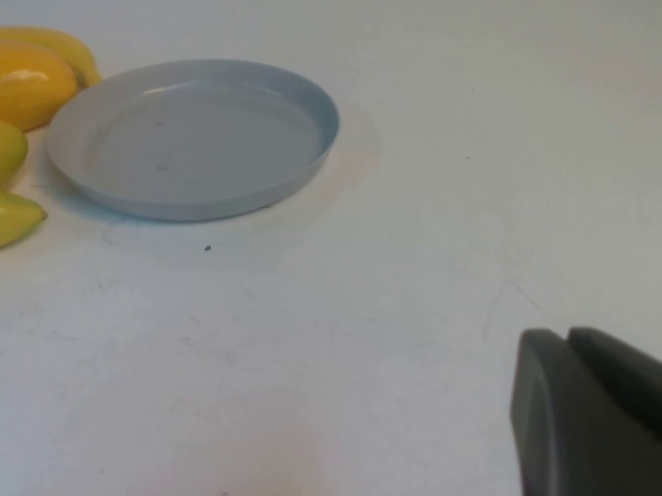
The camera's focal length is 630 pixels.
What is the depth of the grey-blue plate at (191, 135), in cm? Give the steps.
Actual size ~ 18.8 cm
Opposite edges: (46, 140), (334, 140)
Size in the image = 334 - 46 = 288 px
Distance from the camera = focal length * actual size / size in the image = 630 * 18.8 / 288 = 41.1 cm
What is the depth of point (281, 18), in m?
0.627
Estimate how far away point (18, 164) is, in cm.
38.4
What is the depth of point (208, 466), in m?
0.258
